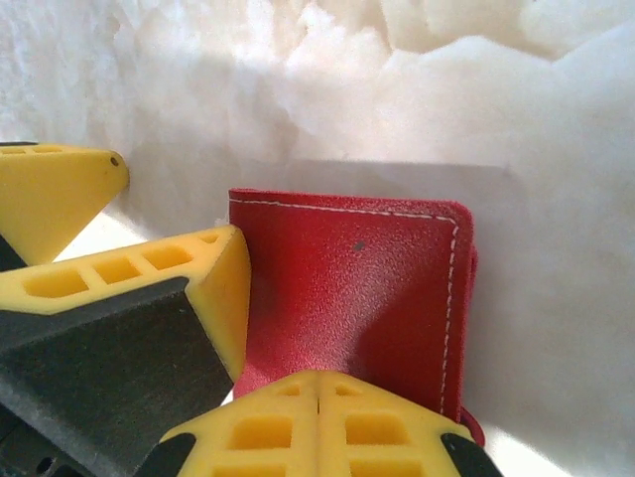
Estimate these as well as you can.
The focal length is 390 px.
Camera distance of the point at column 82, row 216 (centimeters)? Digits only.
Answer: 17.4
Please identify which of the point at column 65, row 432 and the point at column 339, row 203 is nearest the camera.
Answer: point at column 65, row 432
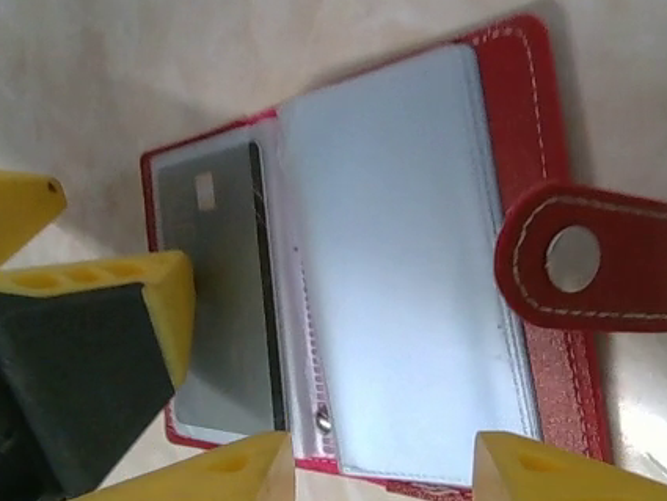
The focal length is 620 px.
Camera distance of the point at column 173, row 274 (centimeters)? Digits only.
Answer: 18.0
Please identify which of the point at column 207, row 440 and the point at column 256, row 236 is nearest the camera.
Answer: point at column 256, row 236
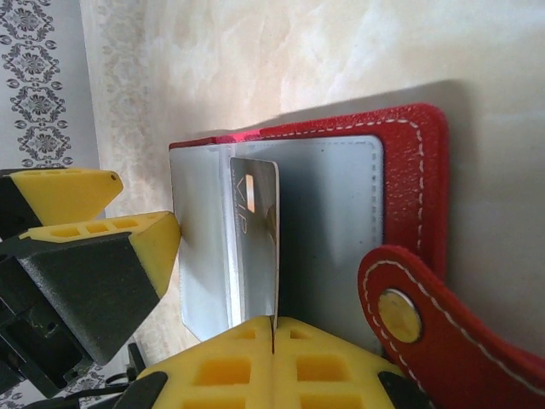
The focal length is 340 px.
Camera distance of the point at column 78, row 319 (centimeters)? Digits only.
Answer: 12.6
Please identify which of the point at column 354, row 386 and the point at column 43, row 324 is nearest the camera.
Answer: point at column 354, row 386
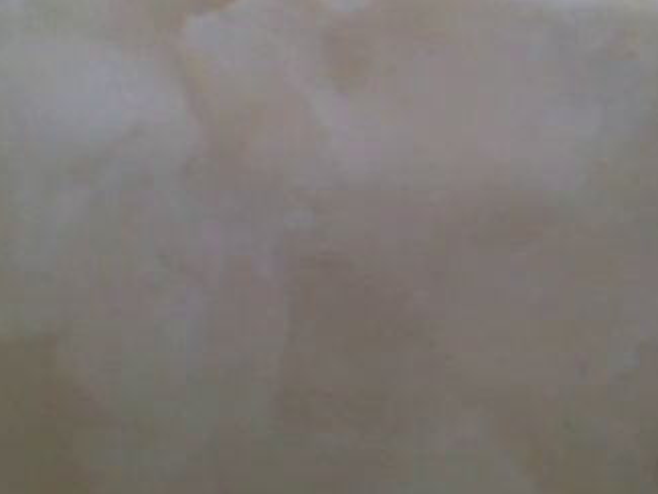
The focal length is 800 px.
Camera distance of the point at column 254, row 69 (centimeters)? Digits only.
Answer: 9.4
